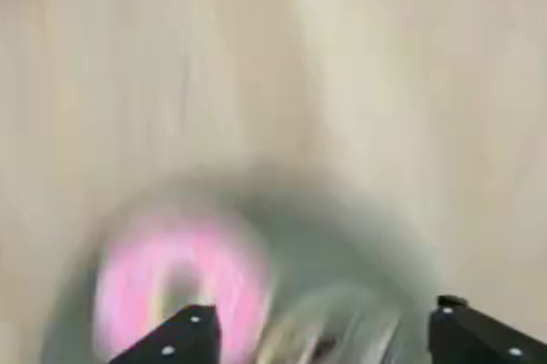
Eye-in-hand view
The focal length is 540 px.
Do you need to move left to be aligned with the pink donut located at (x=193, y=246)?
yes
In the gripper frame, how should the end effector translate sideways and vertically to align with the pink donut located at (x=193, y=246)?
4.7cm to the left, then 4.0cm down
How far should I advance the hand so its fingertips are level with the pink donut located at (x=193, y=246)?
13.0cm
